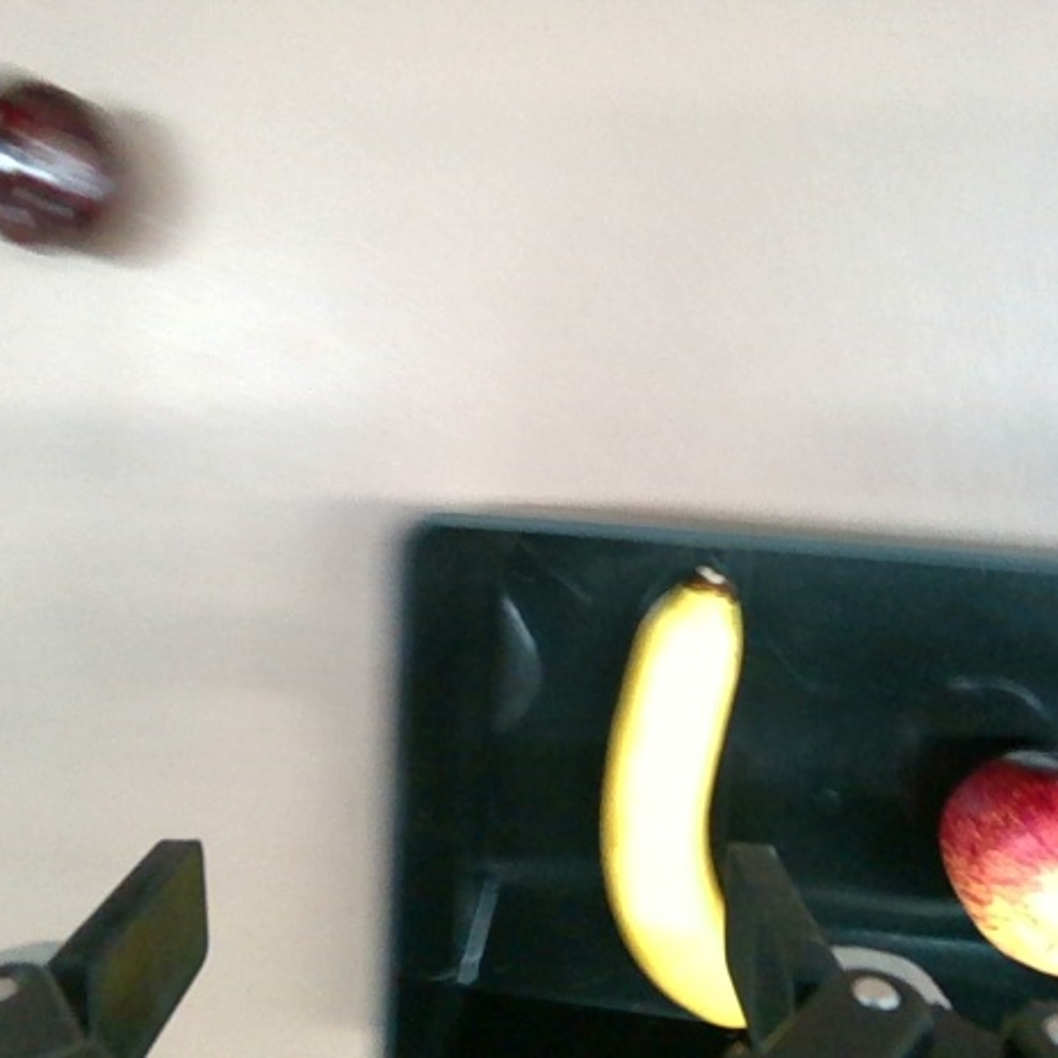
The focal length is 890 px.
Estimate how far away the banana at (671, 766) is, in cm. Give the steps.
Real span: about 16.5 cm
Opposite edges: (669, 592), (674, 1002)
Span in the image = sqrt((674 - 669)^2 + (1002 - 592)^2) = 410 px
Depth = focal length * real span / span in the image = 890 * 16.5 / 410 = 35.8 cm
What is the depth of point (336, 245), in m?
0.355
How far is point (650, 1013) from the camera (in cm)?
39.6
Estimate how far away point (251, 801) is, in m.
0.408
